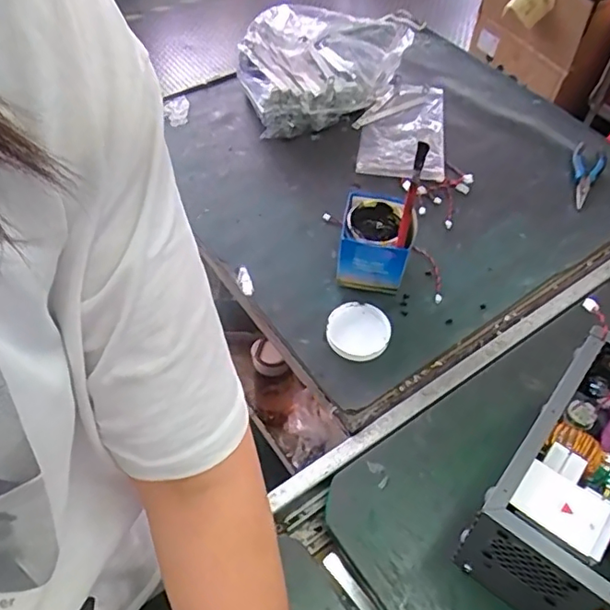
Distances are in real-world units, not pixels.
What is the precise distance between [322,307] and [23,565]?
543mm

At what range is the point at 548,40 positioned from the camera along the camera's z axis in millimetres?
1646

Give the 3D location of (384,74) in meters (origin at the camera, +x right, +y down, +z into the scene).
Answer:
(0.147, -0.427, 1.023)

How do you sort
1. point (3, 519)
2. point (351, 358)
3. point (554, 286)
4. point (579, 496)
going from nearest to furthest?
point (3, 519), point (579, 496), point (351, 358), point (554, 286)

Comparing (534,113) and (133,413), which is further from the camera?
(534,113)

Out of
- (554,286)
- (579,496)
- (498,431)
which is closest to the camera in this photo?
(579,496)

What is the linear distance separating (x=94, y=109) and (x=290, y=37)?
31.25 inches

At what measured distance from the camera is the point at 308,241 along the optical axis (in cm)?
87.5

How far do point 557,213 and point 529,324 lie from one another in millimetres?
262

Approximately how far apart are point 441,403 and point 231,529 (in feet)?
1.350

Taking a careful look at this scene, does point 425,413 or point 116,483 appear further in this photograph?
point 425,413

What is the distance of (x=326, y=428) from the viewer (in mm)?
1029

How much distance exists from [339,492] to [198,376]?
1.278 feet

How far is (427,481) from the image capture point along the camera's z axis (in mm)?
634

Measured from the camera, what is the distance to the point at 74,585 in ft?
1.193

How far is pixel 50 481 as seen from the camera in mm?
273

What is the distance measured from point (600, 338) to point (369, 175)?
47.7 cm

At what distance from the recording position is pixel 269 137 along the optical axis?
99.8 cm

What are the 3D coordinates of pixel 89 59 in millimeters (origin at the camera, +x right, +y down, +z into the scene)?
(-87, -99, 223)

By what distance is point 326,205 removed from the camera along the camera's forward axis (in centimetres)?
89.7

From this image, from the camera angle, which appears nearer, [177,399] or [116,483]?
[177,399]

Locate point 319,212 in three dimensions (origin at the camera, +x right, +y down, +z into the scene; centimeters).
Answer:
(2.3, -15.0, 89.7)

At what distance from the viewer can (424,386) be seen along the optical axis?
72.8 centimetres
